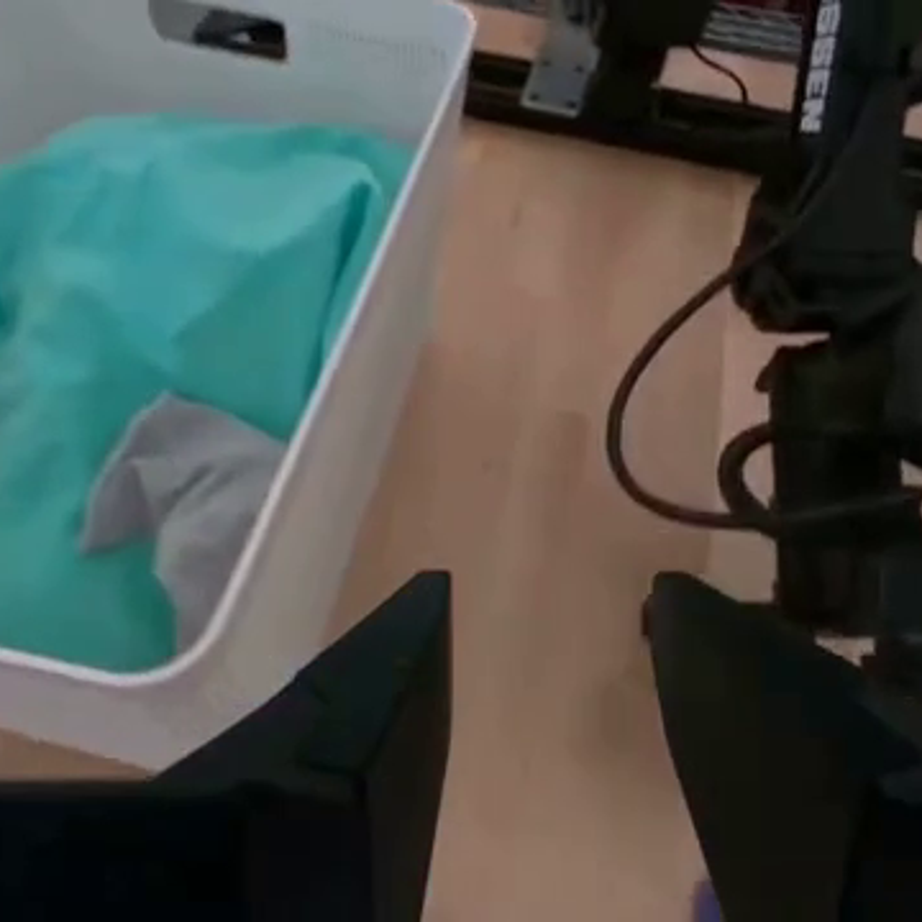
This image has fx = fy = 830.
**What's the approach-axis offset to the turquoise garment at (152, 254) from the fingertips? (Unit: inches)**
Approx. 12.4 in

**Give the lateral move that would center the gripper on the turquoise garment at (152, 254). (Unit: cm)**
17.0 cm to the left

